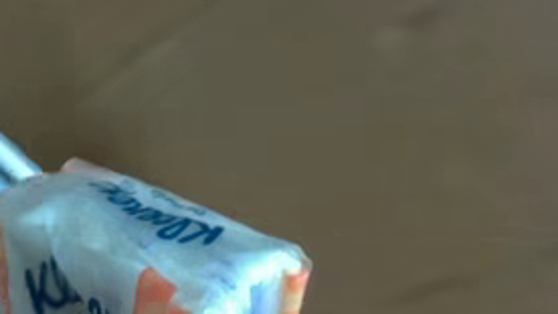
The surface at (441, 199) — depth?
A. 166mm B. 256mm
B. 256mm
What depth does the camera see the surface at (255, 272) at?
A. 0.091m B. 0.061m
A. 0.091m
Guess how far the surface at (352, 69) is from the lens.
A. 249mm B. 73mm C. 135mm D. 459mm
A. 249mm
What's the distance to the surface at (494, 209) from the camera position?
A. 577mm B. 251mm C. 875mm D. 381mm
B. 251mm
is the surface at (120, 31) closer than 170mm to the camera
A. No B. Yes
A. No
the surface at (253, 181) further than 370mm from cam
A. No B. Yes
A. No
